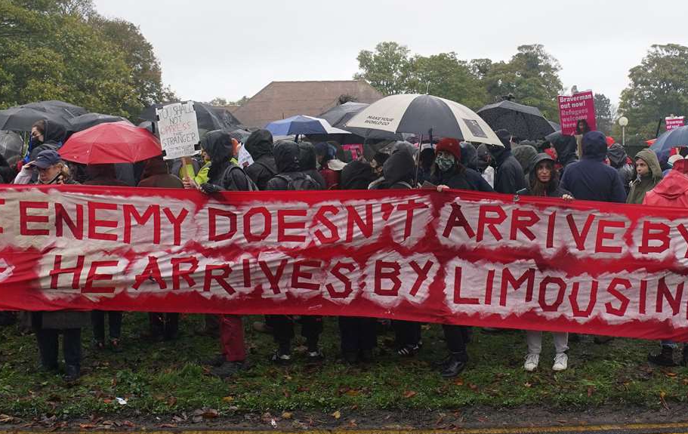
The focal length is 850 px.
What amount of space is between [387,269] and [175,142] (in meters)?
2.27

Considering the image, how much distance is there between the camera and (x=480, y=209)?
728cm

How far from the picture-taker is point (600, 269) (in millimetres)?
7258

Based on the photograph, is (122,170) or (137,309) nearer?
(137,309)

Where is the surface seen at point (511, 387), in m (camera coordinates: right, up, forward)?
(1.37, -1.38, 6.99)

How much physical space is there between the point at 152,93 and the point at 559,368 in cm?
6707

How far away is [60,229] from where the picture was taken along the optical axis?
297 inches

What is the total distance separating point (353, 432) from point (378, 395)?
61 cm

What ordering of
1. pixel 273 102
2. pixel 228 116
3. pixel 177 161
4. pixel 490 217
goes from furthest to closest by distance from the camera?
pixel 273 102
pixel 228 116
pixel 177 161
pixel 490 217

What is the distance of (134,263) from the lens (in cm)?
752

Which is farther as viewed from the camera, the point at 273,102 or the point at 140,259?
the point at 273,102

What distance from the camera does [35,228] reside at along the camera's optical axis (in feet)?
24.8

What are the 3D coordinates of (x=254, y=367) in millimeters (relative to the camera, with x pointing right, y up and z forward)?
(-773, -1309, 7634)

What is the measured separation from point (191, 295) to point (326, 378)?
137cm

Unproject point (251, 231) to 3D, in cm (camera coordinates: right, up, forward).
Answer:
(-79, -12, 745)

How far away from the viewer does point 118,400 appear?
6820mm

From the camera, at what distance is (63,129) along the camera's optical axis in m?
13.7

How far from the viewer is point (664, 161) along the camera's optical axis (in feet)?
51.6

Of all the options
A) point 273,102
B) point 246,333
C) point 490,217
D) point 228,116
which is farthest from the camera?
point 273,102

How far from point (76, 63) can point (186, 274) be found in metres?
42.7

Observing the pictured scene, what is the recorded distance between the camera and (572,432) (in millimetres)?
6214

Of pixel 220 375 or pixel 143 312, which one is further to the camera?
pixel 143 312

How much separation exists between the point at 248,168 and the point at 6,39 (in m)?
42.6
